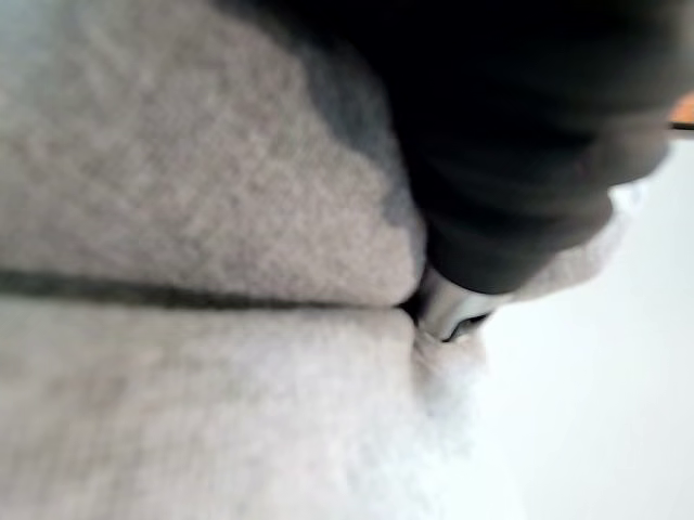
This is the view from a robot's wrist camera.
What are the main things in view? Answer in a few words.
Grey fabric cushions, a black ribbed object with a metallic tip, a white surface
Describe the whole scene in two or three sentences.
A blurry close-up shows soft grey fabric, like cushions, with a dark seam or gap running between two parts. A black ribbed object with a silvery tip reaches in from the top right and touches the fabric near the end of the gap. The area on the right is bright white, with a bit of orange at the edge.
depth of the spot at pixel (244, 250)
about 6.1 centimetres
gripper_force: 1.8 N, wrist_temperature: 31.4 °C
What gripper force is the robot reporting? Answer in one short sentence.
The gripper force is 1.8 N.
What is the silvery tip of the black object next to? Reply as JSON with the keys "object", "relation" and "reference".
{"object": "silvery tip", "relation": "next to", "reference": "grey fabric"}
